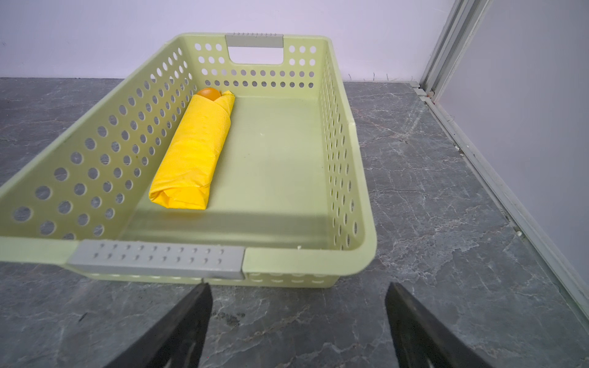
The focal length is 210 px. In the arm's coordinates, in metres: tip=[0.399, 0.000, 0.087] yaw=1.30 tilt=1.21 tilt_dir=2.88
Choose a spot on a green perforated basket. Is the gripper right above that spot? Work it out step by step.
Green perforated basket: at (159, 259)
Spot straight below the gripper: (296, 326)
Gap right in the picture ≈ -0.062 m
Gap up in the picture ≈ 0.012 m
Picture right, in the arm's axes = (cos(yaw), sin(yaw)) = (cos(1.30), sin(1.30)) = (0.267, 0.964)
Picture up, in the arm's axes = (-sin(yaw), cos(yaw)) = (-0.964, 0.267)
Move = gap right · picture right + gap up · picture up = -0.062 · (0.267, 0.964) + 0.012 · (-0.964, 0.267) = (-0.028, -0.057) m
Goal = tip + move = (0.399, 0.000) + (-0.028, -0.057) = (0.371, -0.057) m
Distance to move = √((-0.028)² + (-0.057)²) = 0.064 m
Lined up (within 0.02 m)? 0.064 ≥ 0.02, so no
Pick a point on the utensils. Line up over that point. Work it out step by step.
Utensils: at (209, 93)
Spot straight below the gripper: (296, 326)
Gap right in the picture ≈ -0.124 m
Gap up in the picture ≈ 0.254 m
Picture right, in the arm's axes = (cos(yaw), sin(yaw)) = (cos(1.30), sin(1.30)) = (0.267, 0.964)
Picture up, in the arm's axes = (-sin(yaw), cos(yaw)) = (-0.964, 0.267)
Move = gap right · picture right + gap up · picture up = -0.124 · (0.267, 0.964) + 0.254 · (-0.964, 0.267) = (-0.278, -0.052) m
Goal = tip + move = (0.399, 0.000) + (-0.278, -0.052) = (0.121, -0.052) m
Distance to move = √((-0.278)² + (-0.052)²) = 0.283 m
Lined up to begin with (within 0.02 m)? 0.283 ≥ 0.02, so no
